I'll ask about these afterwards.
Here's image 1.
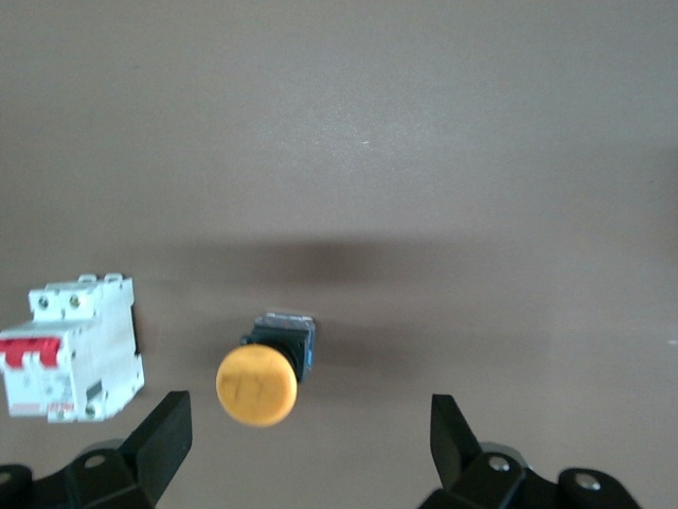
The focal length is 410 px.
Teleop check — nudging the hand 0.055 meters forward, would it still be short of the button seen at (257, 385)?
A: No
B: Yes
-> A
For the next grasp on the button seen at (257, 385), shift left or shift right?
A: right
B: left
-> B
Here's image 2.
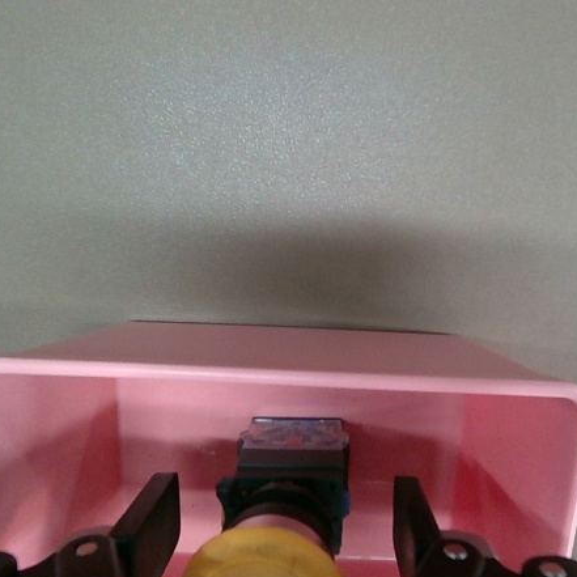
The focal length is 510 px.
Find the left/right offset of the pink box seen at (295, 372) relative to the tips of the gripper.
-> 0.004 meters right.
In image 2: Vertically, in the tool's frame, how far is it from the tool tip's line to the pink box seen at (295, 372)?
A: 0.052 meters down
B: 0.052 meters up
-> B
